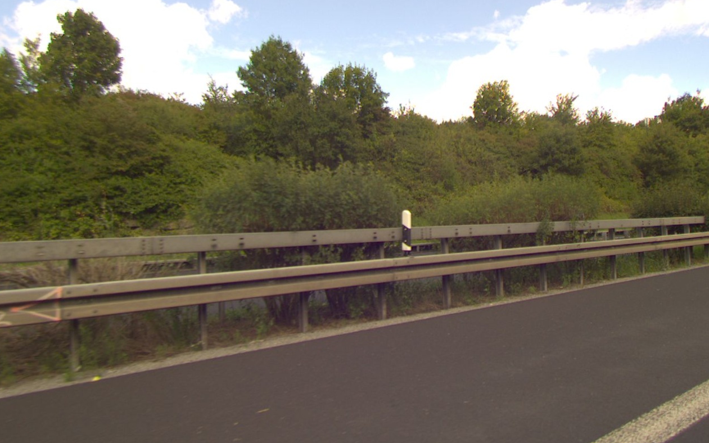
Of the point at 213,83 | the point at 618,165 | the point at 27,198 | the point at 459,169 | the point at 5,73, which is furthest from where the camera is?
the point at 618,165

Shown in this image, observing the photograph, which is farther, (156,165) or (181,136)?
(181,136)

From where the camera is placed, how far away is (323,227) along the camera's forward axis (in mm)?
7682

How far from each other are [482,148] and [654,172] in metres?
23.2

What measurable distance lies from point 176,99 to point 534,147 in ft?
104

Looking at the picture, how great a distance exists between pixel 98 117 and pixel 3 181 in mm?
5044

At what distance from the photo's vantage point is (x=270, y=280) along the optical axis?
659 cm

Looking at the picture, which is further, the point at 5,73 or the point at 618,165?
the point at 618,165

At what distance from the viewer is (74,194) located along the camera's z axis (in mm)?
29169

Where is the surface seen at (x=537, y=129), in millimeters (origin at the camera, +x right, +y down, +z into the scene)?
(18944, -9204, 56380)

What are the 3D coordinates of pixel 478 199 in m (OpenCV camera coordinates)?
(2.23, -0.37, 9.82)

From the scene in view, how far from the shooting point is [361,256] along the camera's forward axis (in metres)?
7.84

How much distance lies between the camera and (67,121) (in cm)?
3205

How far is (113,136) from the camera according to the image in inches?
1158

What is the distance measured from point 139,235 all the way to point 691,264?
13.0 metres

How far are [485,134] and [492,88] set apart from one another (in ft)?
19.1

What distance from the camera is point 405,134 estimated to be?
44162 mm

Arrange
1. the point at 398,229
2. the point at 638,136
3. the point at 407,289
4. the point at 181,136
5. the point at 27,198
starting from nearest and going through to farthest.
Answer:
1. the point at 398,229
2. the point at 407,289
3. the point at 27,198
4. the point at 181,136
5. the point at 638,136

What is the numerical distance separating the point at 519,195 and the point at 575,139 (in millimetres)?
40093

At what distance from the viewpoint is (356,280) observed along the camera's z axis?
7.29m

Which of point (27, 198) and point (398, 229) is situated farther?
point (27, 198)

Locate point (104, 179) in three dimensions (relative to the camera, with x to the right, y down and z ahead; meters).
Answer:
(-12.98, -2.14, 30.01)

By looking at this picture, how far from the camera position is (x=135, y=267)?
7121 millimetres
